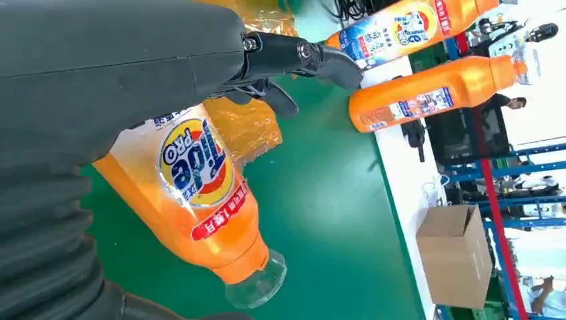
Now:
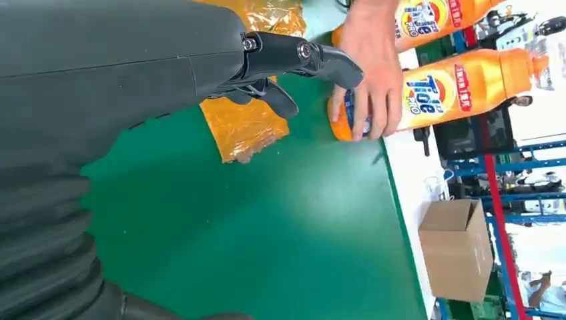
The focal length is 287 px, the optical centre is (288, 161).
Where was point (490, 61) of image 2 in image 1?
[481, 68]
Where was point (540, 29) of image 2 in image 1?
[531, 36]
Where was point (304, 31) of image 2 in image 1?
hidden
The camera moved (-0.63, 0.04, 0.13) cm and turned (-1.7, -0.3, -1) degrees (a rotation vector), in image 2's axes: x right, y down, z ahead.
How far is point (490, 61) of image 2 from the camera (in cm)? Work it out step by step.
Match in image 1: (481, 68)
Lens distortion: small
Corrected for the turn = (481, 68) rotated by (1.7, 0.3, 1) degrees = (487, 62)
Disparity in x = 487 − 490 = -3 px, too small to triangulate
Estimated depth ≈ 43.0 cm
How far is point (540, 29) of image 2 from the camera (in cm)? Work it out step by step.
Match in image 1: (531, 36)
Lens distortion: small
Corrected for the turn = (531, 36) rotated by (1.7, 0.3, 1) degrees = (539, 30)
Disparity in x = 539 − 540 = -1 px, too small to triangulate
Estimated depth ≈ 303.2 cm
